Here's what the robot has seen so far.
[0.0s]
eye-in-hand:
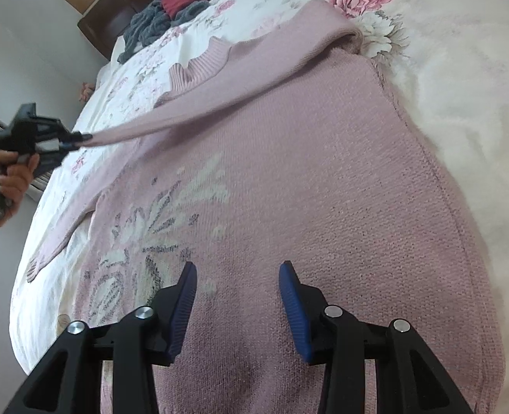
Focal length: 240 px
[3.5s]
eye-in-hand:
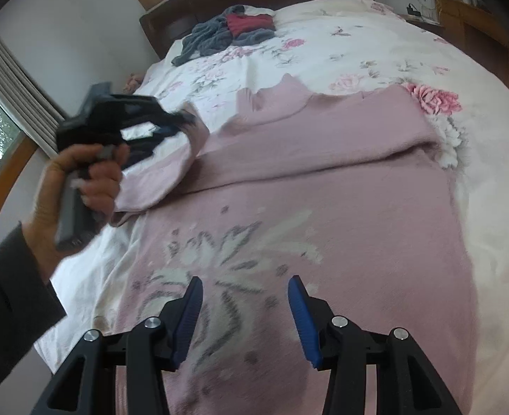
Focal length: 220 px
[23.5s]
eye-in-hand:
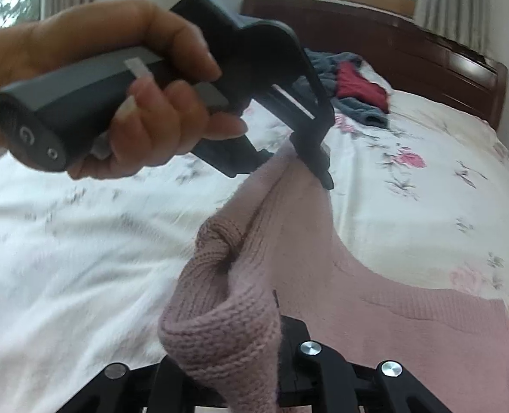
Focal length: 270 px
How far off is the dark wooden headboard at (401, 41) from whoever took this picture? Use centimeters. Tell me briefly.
About 116.0cm.
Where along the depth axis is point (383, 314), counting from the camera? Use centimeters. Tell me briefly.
It's roughly 26.0cm from the lens.
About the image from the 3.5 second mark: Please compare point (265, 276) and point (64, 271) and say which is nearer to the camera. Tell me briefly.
It's point (265, 276).
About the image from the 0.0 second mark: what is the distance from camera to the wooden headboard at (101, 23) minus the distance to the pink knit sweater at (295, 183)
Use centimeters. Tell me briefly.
Around 94.2cm, I think.
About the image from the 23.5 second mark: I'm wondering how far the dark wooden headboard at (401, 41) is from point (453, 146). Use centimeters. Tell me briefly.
Straight line: 85.7cm.
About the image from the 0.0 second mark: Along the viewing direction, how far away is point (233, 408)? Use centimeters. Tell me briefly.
11.8cm, roughly.
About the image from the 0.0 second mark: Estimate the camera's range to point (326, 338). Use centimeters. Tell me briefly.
Depth: 6.7cm.
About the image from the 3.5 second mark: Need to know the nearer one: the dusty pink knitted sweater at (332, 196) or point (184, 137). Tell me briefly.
The nearer one is the dusty pink knitted sweater at (332, 196).
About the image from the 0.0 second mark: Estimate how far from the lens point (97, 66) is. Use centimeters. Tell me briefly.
The camera is 143.5cm from point (97, 66).
